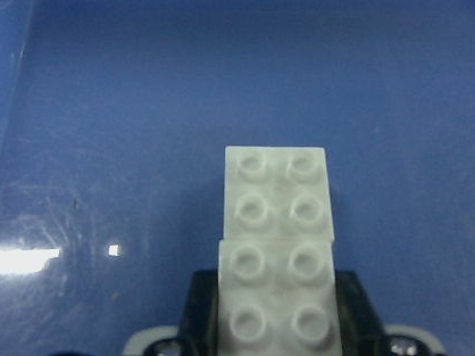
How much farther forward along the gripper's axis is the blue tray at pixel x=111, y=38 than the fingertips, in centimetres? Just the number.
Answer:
7
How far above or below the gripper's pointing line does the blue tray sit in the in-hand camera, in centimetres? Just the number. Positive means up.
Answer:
+8
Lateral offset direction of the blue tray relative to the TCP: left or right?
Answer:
left
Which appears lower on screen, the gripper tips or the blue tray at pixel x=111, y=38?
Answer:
the gripper tips
